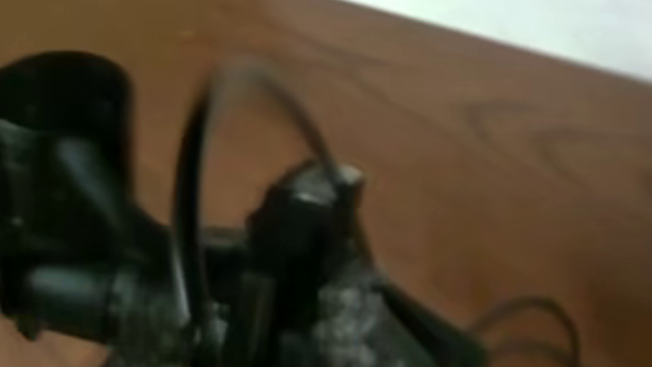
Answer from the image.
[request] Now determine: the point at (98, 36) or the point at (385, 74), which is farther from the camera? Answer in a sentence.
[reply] Of the two, the point at (98, 36) and the point at (385, 74), the farther is the point at (98, 36).
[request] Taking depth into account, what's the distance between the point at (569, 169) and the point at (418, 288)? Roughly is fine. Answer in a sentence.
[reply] The distance separating the point at (569, 169) and the point at (418, 288) is roughly 18 cm.
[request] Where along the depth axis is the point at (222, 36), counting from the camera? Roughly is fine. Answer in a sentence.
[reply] The camera sees the point at (222, 36) at a depth of 107 cm.
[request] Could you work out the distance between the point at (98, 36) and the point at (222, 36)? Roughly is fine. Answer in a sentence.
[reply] Taking depth into account, the point at (98, 36) and the point at (222, 36) are 19 cm apart.
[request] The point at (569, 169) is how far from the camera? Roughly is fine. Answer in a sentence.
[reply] The range from the camera to the point at (569, 169) is 69 cm.
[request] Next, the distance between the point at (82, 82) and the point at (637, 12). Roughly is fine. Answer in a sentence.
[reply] The real-world distance between the point at (82, 82) and the point at (637, 12) is approximately 55 cm.
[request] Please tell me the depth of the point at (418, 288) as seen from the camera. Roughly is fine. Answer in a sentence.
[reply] Relative to the camera, the point at (418, 288) sits at a depth of 67 cm.
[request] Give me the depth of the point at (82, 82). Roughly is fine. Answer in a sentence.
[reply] The camera is separated from the point at (82, 82) by 26 cm.
